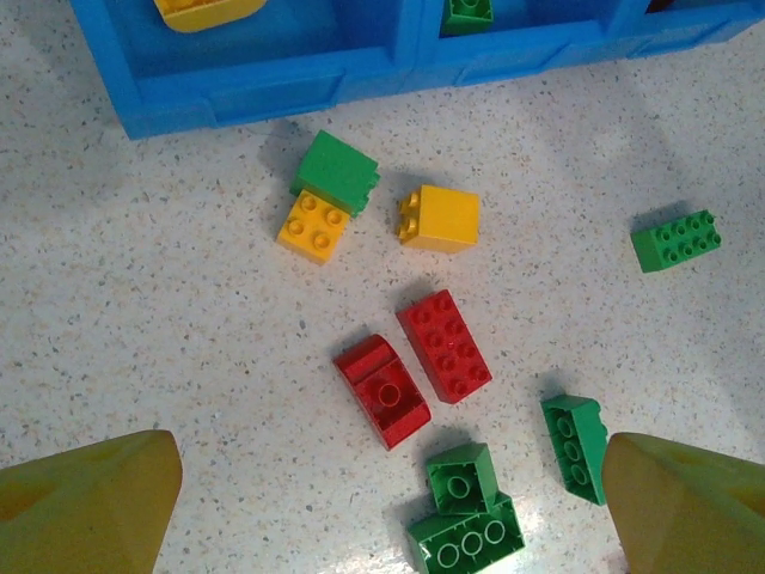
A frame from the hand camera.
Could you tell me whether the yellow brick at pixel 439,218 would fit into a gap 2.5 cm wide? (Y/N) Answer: N.
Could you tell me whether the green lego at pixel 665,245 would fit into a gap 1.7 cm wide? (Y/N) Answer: N.
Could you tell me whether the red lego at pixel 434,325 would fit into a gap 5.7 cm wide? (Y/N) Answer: Y.
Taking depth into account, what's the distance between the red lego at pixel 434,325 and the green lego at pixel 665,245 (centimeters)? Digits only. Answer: 19.6
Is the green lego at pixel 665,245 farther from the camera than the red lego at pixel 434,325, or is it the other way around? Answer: green lego
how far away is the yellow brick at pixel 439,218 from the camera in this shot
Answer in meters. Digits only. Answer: 0.277
